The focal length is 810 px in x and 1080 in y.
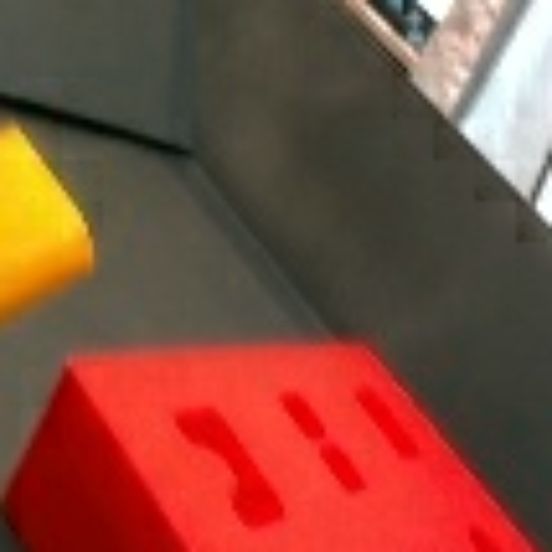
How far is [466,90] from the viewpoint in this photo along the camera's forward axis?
2.085 feet

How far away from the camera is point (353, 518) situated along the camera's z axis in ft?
1.063

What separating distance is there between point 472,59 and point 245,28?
18.8 cm

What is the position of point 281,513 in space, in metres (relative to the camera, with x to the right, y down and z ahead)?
(0.003, 0.065, 0.298)

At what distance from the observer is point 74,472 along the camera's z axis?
0.907 feet

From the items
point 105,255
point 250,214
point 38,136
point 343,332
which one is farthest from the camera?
point 250,214

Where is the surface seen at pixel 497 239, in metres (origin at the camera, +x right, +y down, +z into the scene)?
(0.158, -0.019, 0.560)

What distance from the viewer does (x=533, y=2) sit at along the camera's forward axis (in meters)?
0.625

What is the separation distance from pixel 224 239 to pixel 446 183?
0.542ft

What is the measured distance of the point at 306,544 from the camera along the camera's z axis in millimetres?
292

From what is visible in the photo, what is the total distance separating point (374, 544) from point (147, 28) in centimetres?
41.4

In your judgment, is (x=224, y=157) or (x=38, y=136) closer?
(x=38, y=136)

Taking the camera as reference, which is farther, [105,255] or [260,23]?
[260,23]

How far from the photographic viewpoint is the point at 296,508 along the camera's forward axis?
304mm

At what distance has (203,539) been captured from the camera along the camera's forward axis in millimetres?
259

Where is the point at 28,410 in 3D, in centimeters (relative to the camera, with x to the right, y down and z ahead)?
(-9.8, 4.0, 33.8)

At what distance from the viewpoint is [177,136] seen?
2.151ft

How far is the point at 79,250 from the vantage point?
218mm

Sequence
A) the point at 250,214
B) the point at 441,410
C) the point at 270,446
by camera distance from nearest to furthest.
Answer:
1. the point at 270,446
2. the point at 441,410
3. the point at 250,214

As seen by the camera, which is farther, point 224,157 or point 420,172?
point 224,157

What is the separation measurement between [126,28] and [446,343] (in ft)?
0.970

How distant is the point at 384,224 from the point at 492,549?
0.242m

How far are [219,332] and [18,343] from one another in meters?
0.149
